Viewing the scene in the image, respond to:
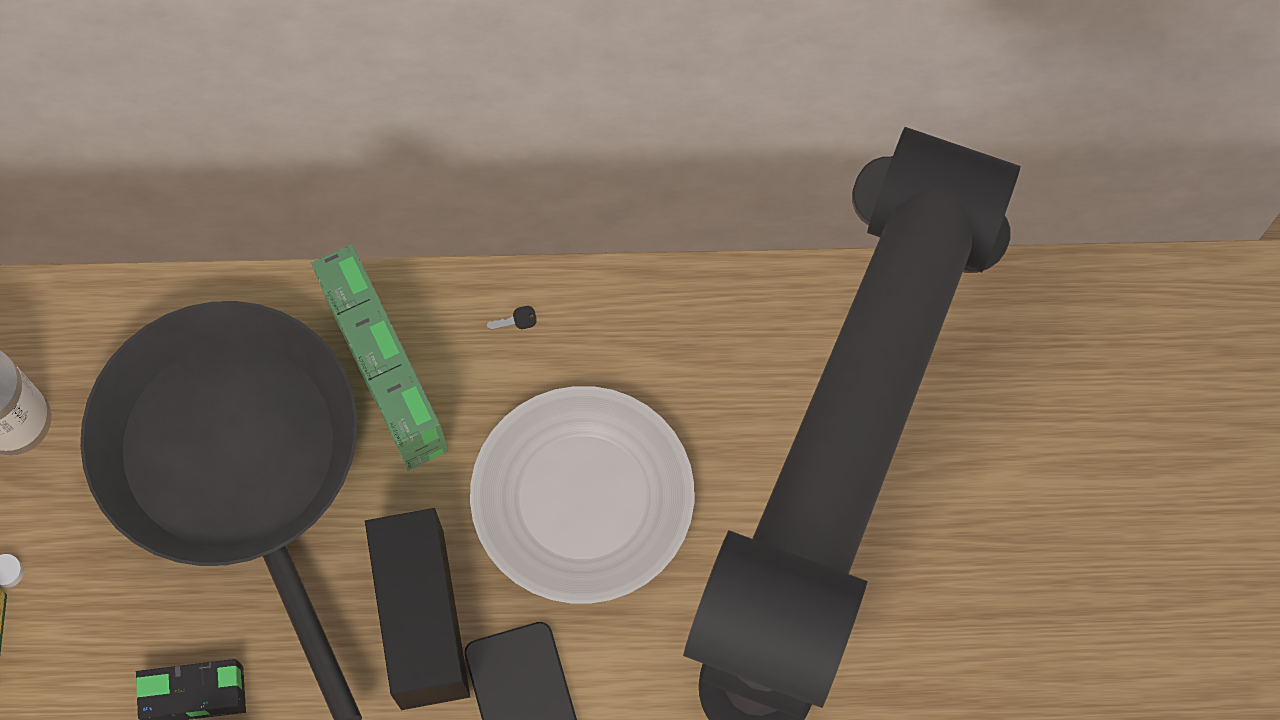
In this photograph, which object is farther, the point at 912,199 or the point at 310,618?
the point at 310,618

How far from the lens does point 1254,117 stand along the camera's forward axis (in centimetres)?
208.3

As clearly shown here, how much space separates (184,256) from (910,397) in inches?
52.66

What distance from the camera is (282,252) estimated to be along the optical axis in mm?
2374

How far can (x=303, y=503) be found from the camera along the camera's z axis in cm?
181.3

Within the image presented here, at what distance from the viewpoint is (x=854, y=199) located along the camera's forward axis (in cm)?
151.2

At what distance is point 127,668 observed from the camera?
1.77 meters

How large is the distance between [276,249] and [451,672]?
2.697 feet

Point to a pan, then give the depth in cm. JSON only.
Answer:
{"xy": [226, 449], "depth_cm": 182.8}

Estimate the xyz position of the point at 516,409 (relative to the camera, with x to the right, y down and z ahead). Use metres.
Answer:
(-0.109, 0.044, 1.826)

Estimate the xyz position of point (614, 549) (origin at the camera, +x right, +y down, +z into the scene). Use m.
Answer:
(-0.022, 0.165, 1.800)

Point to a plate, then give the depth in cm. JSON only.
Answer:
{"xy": [582, 494], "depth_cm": 181.6}

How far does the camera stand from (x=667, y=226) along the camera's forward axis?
2325mm

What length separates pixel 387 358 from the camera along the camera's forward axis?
176.9 cm

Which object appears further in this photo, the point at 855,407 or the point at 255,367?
the point at 255,367

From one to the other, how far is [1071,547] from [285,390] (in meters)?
0.71

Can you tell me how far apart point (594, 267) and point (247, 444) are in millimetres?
350

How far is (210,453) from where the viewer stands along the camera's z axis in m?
1.83

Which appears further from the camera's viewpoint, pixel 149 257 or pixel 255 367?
pixel 149 257
